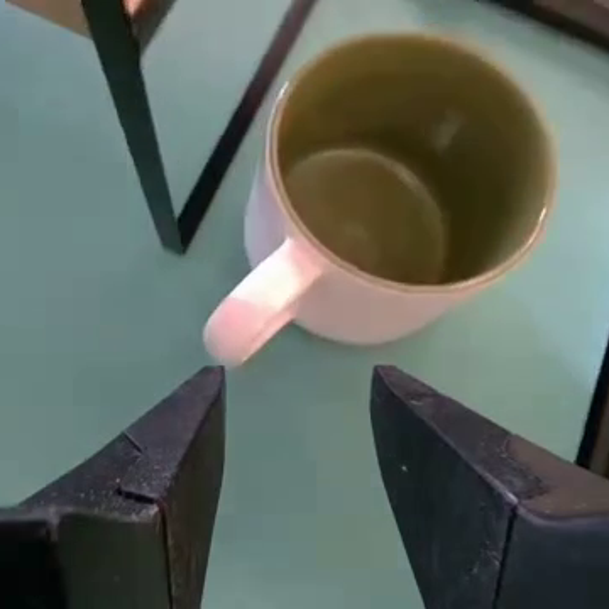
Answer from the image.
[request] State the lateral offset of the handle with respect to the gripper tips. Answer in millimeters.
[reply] 13 mm left, approximately.
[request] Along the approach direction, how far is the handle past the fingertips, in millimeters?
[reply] That'd be 66 mm.
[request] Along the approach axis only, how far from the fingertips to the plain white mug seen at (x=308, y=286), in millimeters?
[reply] Still 77 mm.
